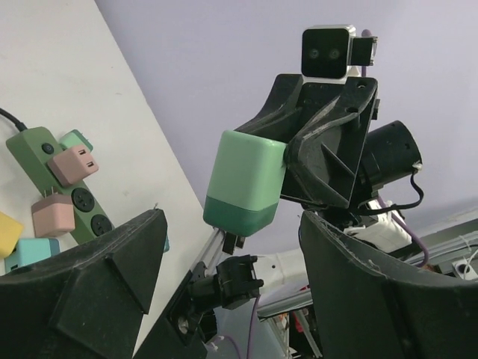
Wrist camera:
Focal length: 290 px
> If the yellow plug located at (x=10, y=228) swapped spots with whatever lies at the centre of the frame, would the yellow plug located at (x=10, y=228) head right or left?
Right
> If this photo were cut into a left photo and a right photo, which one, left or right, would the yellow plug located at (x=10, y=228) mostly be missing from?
Right
